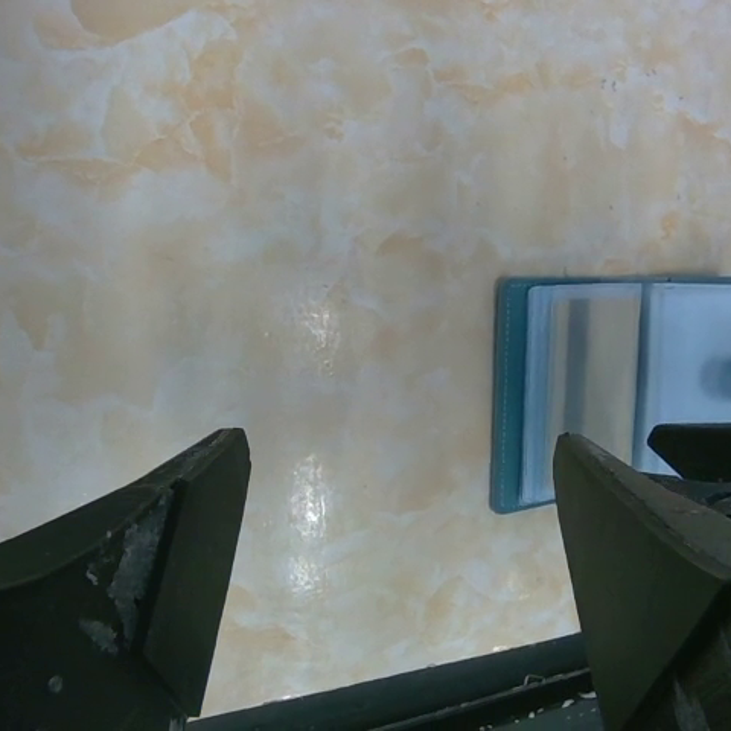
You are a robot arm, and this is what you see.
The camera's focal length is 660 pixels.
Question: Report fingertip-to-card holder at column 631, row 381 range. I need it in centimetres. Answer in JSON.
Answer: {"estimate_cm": 20.2}

